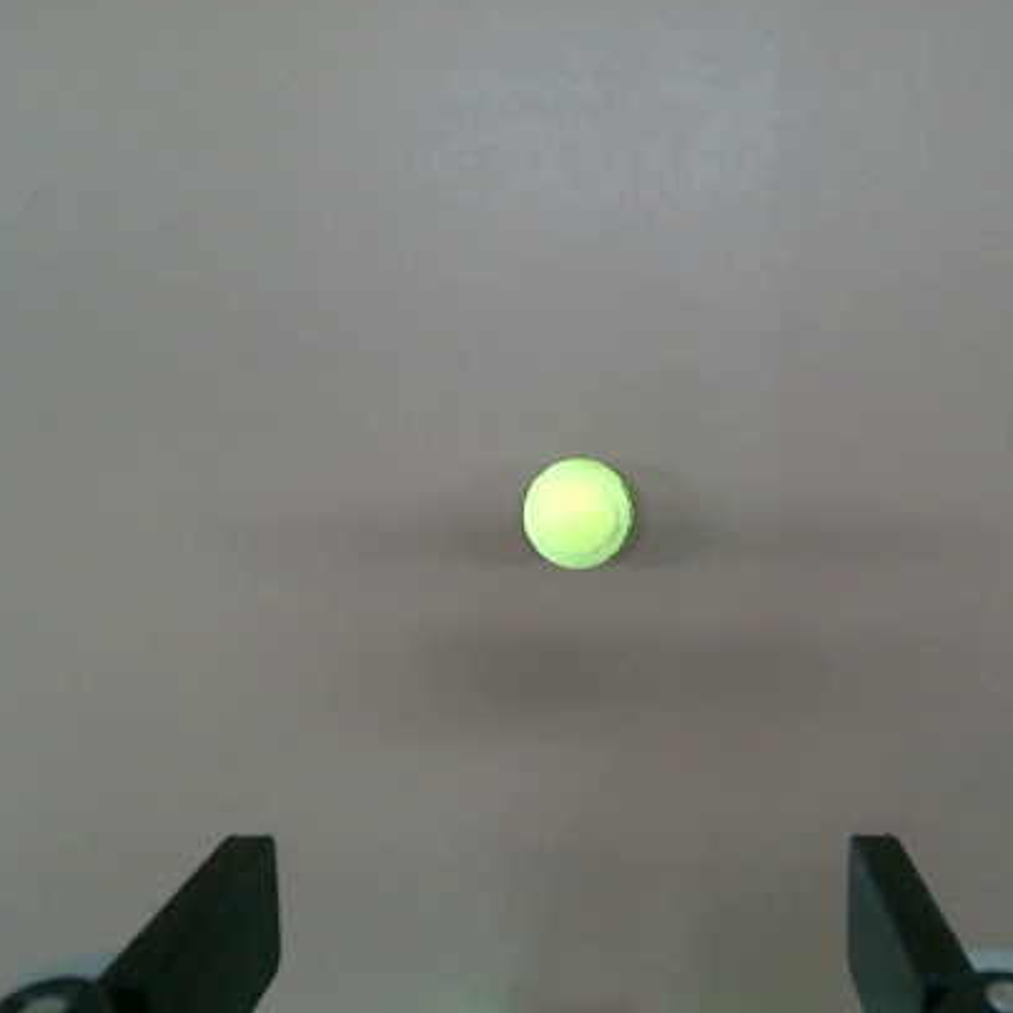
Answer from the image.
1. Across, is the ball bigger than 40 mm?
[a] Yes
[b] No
[a]
